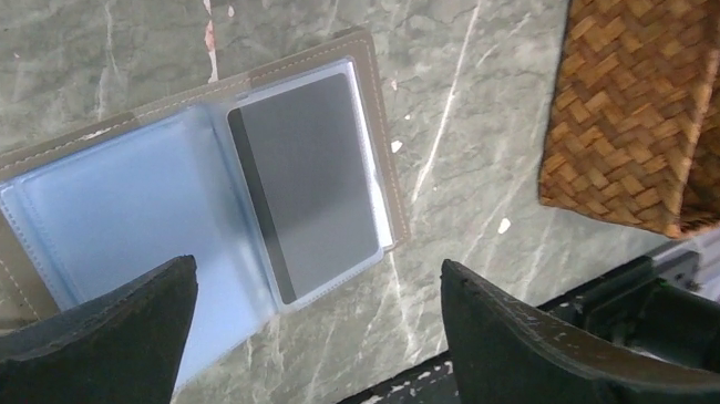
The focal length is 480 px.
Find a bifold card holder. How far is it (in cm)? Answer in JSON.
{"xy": [238, 176], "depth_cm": 17.7}
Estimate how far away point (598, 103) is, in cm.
26.1
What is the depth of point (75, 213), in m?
0.145
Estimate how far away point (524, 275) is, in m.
0.321
